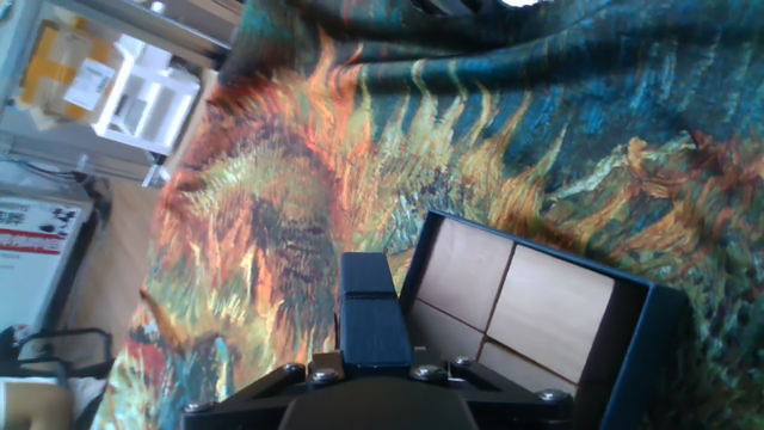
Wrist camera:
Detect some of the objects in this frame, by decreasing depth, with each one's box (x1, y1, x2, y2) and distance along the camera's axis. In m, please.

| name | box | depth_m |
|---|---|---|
| white red printed box | [0, 196, 81, 330] | 2.675 |
| yellow cardboard box | [20, 24, 124, 123] | 1.430 |
| light wooden block | [407, 300, 483, 360] | 0.356 |
| light wooden block | [418, 220, 513, 331] | 0.347 |
| light wooden block | [479, 343, 577, 395] | 0.313 |
| light wooden block | [488, 246, 615, 382] | 0.310 |
| dark blue box | [400, 211, 686, 430] | 0.270 |

